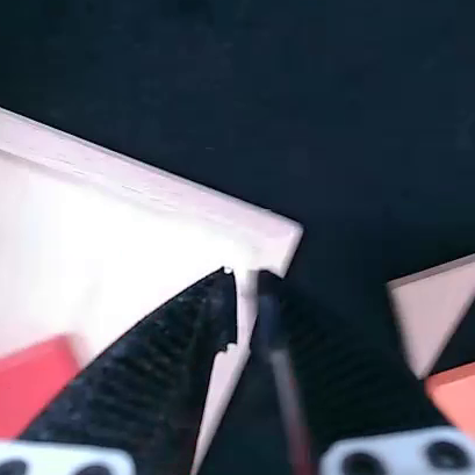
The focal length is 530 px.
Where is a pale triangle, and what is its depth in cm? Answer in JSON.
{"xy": [431, 297], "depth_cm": 17.8}
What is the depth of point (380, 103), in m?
0.172
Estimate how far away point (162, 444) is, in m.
0.082
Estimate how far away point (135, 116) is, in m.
0.164
